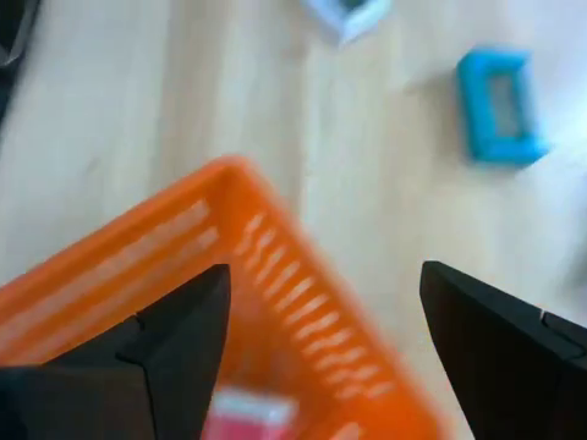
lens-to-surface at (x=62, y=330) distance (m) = 0.15
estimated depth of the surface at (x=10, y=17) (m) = 0.18
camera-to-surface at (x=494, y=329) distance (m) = 0.07
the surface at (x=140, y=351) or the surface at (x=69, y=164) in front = surface at (x=140, y=351)
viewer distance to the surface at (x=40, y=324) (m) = 0.13
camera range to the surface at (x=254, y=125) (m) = 0.21
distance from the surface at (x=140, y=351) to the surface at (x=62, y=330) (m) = 0.10
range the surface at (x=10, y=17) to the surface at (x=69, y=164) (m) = 0.07
